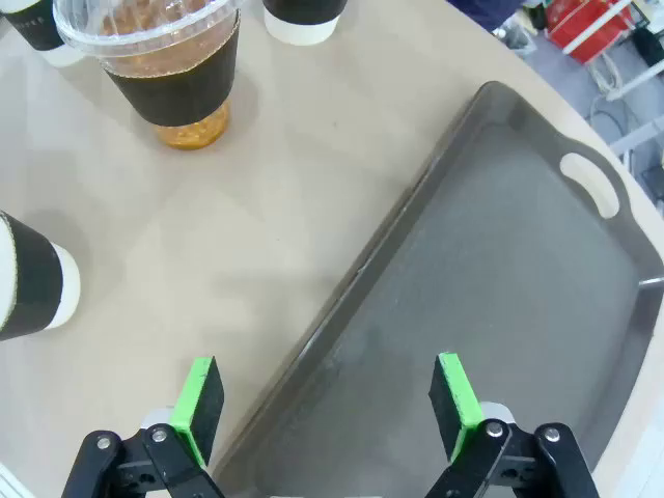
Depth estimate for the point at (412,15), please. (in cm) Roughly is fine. Roughly 30 cm from the viewpoint.
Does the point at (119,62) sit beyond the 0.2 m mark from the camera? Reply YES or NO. NO
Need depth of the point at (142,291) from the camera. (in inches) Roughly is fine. I'd estimate 9 in.
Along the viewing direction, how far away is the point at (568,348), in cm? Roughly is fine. 28 cm or so.
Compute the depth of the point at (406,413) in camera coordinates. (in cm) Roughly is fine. Estimated at 25 cm.
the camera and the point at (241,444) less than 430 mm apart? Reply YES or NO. YES
